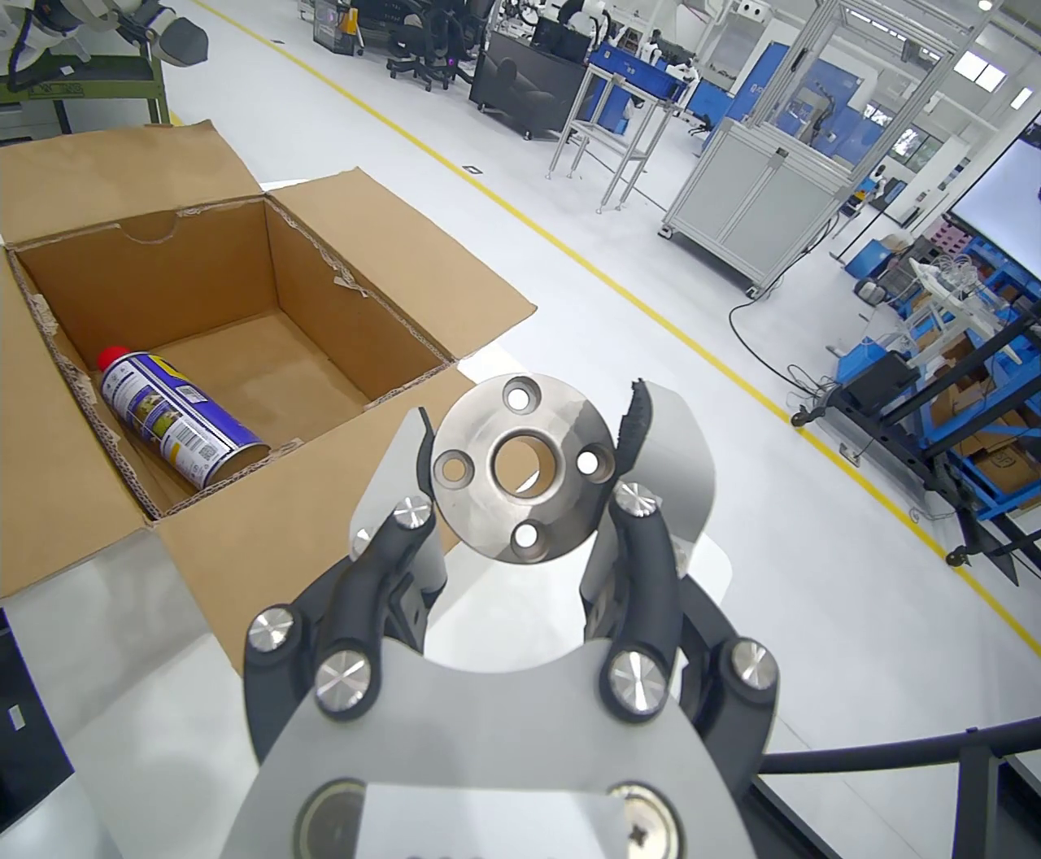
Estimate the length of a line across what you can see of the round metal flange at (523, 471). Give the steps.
Real size ≈ 5.3 cm
Edges: (523, 375), (523, 563)
Size in pixels = 563 − 375 = 188 px
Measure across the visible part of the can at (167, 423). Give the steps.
Real size ≈ 6.2 cm
Edges: (150, 444), (198, 387)
Size in pixels = √((198 − 150)² + (444 − 387)²) = 75 px
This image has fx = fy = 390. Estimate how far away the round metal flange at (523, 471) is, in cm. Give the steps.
Distance from the camera = focal length × real size ÷ size in pixels = 390 × 5.3 ÷ 188 = 11.0 cm
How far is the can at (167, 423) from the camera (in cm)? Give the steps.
Distance from the camera = focal length × real size ÷ size in pixels = 390 × 6.2 ÷ 75 = 32.2 cm
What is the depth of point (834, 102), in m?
2.363
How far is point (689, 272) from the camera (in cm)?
275.2
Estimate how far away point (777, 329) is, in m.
2.646
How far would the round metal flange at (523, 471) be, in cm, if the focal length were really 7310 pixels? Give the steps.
Distance from the camera = focal length × real size ÷ size in pixels = 7310 × 5.3 ÷ 188 = 206.1 cm
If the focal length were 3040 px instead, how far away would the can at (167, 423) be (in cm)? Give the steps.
Distance from the camera = focal length × real size ÷ size in pixels = 3040 × 6.2 ÷ 75 = 251.3 cm
